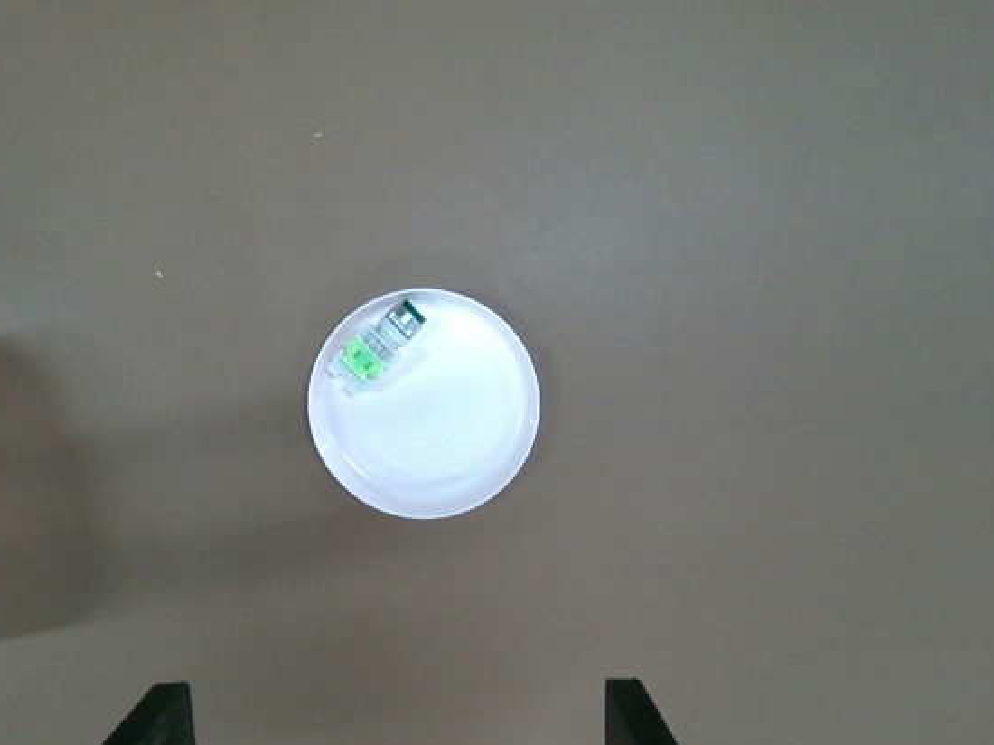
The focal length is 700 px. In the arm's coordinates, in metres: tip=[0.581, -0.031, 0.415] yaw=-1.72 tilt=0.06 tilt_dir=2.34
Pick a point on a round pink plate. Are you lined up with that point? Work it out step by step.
Round pink plate: at (450, 436)
Going straight down, the gripper lands at: (445, 427)
Gap right in the image ≈ 0.005 m
Gap up in the image ≈ -0.007 m
Image right, in the arm's axes = (cos(yaw), sin(yaw)) = (cos(-1.72), sin(-1.72)) = (-0.149, -0.989)
Image up, in the arm's axes = (-sin(yaw), cos(yaw)) = (0.989, -0.149)
Move = gap right × image right + gap up × image up = 0.005 × (-0.149, -0.989) + (-0.007) × (0.989, -0.149) = (-0.008, -0.004) m
New position = tip + move = (0.581, -0.031) + (-0.008, -0.004) = (0.573, -0.035) m
Length of the move = √((-0.008)² + (-0.004)²) = 0.009 m
Lined up (within 0.02 m)? 0.009 < 0.02, so yes
